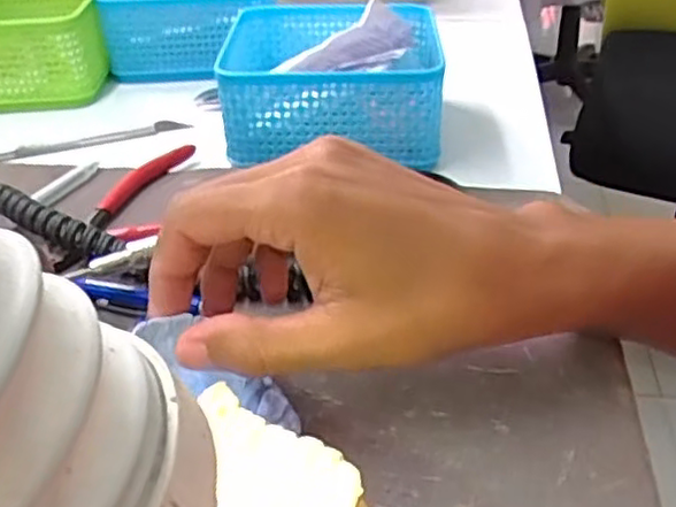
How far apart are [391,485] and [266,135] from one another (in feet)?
0.772

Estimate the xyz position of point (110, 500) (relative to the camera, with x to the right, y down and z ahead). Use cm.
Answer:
(-3.0, 3.2, 10.1)

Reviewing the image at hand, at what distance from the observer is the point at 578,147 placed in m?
1.264

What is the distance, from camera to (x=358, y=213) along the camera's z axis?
0.794 feet

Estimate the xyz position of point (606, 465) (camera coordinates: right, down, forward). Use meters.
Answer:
(0.092, 0.072, 0.261)

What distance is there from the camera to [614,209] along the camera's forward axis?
1118 mm

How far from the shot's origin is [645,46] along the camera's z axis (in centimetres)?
137.3

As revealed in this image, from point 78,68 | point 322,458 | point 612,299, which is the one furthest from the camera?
point 78,68

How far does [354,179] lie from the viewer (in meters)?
0.249

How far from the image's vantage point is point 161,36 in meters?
0.563

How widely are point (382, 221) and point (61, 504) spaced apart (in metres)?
0.160

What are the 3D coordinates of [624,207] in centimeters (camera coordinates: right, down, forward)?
(43.0, -6.9, 113.0)

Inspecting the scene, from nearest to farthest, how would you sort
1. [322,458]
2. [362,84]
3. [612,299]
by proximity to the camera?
[322,458], [612,299], [362,84]

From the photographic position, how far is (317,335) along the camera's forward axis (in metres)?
0.248

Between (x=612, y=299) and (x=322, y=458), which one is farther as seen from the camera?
(x=612, y=299)

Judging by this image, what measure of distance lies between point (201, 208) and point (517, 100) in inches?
12.76

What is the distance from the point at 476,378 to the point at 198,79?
367mm

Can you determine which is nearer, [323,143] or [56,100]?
[323,143]

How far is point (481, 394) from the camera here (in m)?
0.291

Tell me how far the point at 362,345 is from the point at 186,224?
0.070 m

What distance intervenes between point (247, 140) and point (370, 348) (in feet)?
0.717

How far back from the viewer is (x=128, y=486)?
0.103m
